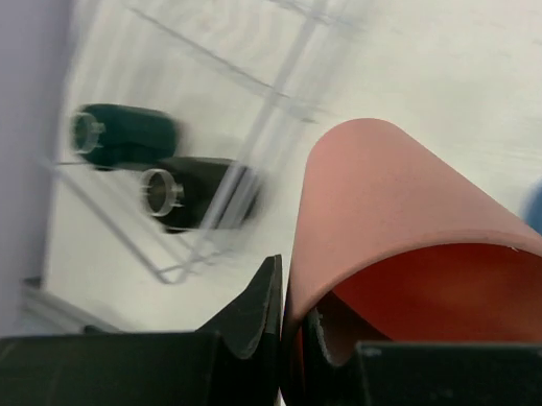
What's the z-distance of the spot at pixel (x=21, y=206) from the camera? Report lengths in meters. It's about 0.750 m away.
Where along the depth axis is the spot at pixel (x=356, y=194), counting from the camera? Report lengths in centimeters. About 12.4 cm from the camera.
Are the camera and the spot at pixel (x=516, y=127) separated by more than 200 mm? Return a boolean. True
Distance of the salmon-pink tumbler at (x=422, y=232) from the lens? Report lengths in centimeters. It's about 8.9 cm away.
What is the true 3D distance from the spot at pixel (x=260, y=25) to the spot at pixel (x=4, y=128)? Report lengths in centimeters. 48.3 cm
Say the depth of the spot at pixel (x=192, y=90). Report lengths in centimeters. I'd estimate 56.8 cm.
